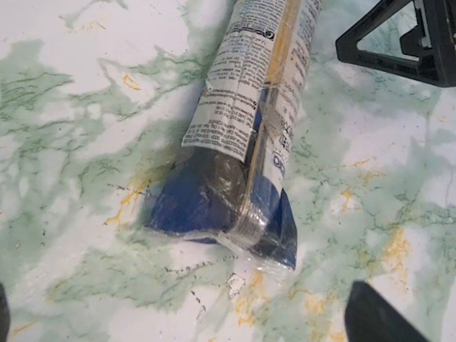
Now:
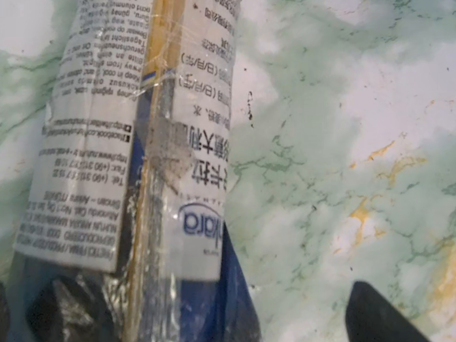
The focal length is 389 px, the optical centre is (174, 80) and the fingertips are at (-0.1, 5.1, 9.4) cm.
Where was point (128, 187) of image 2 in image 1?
[253, 129]
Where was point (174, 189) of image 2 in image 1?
[272, 141]
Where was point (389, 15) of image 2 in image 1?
[371, 85]
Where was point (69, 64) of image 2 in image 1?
[224, 64]
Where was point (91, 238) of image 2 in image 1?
[235, 145]
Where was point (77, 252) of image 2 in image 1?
[227, 149]
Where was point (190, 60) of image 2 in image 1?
[285, 84]
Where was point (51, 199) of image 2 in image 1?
[213, 123]
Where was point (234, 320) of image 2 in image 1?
[285, 222]
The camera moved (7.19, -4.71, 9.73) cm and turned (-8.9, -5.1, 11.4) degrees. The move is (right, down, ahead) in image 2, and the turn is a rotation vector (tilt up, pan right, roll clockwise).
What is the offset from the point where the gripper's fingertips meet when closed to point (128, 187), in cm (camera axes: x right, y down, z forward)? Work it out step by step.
Same point in image 1: (253, 129)
Lens distortion: small
Corrected for the turn = (253, 129) rotated by (8.9, 5.1, -11.4) degrees = (292, 49)
Disparity in x = 292 - 128 = 164 px
Pixels from centre = 292 - 174 = 118 px
Depth = (focal length * move right - pixels from centre * move ahead) / disparity = (389 * 7.19 - 118 * 9.73) / 164 = (2796.91 - 1148.14) / 164 = 1648.77 / 164 = 10.1 cm
Right of the camera ~ -1.2 cm
Down from the camera ~ 2.6 cm
From the fingertips = (right, down, depth) - fingertips = (-1.2, 2.6, 10.1) - (-0.1, 5.1, 9.4) = (-1.1, -2.5, 0.7) cm
Between the fingers? no
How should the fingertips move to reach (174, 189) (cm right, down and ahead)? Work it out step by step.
Same point in image 1: (272, 141)
Lens distortion: small
Corrected for the turn = (272, 141) rotated by (8.9, 5.1, -11.4) degrees = (313, 57)
Disparity in x = 313 - 174 = 139 px
Pixels from centre = 313 - 174 = 139 px
Depth = (focal length * move right - pixels from centre * move ahead) / disparity = (389 * 7.19 - 139 * 9.73) / 139 = (2796.91 - 1352.47) / 139 = 1444.44 / 139 = 10.4 cm
Right of the camera ~ 0.0 cm
Down from the camera ~ 2.7 cm
From the fingertips = (right, down, depth) - fingertips = (0.0, 2.7, 10.4) - (-0.1, 5.1, 9.4) = (0.1, -2.4, 1.0) cm
Between the fingers? no
